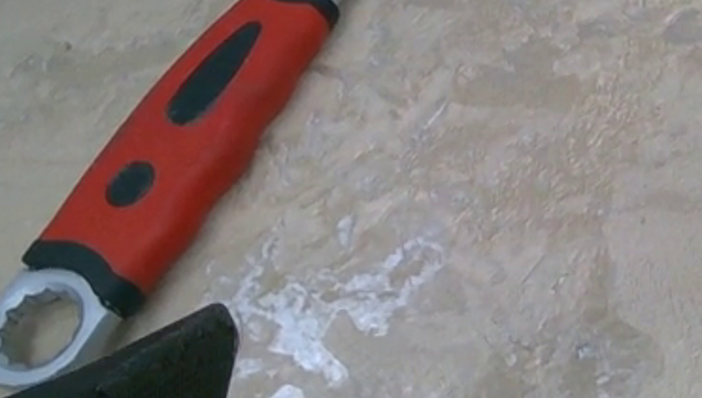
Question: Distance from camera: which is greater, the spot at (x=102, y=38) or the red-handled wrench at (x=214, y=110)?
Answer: the spot at (x=102, y=38)

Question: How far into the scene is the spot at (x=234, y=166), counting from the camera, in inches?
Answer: 9.3 in

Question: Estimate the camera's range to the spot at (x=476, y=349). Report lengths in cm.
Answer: 19.8 cm

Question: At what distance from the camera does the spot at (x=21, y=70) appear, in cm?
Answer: 28.4 cm

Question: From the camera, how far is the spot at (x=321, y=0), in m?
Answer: 0.253 m

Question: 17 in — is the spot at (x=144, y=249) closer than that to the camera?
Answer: yes

